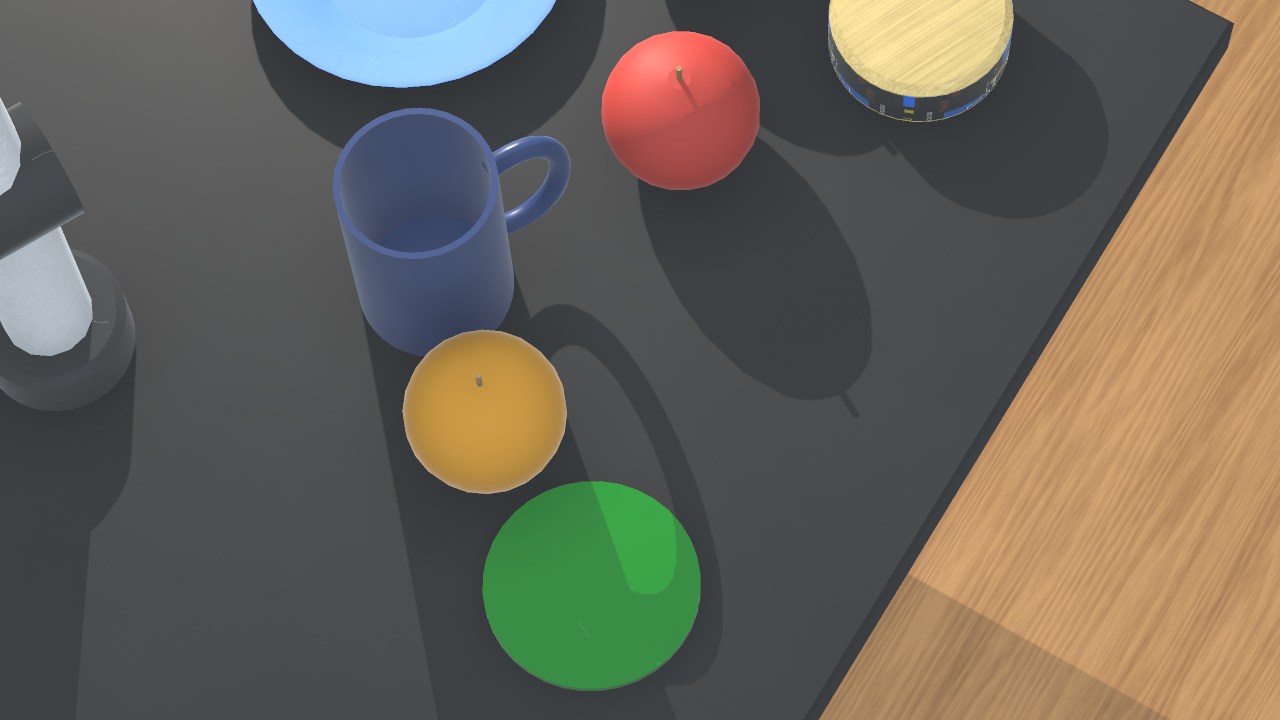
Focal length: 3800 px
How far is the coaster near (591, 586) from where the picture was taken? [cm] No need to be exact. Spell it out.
one hundred sixty-eight centimetres
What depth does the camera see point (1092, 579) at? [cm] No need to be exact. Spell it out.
two hundred thirty-six centimetres
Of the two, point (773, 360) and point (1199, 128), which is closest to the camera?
point (773, 360)
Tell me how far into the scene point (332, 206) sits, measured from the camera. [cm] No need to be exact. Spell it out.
one hundred seventy-six centimetres
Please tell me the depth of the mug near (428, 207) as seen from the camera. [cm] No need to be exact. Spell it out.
one hundred seventy-four centimetres
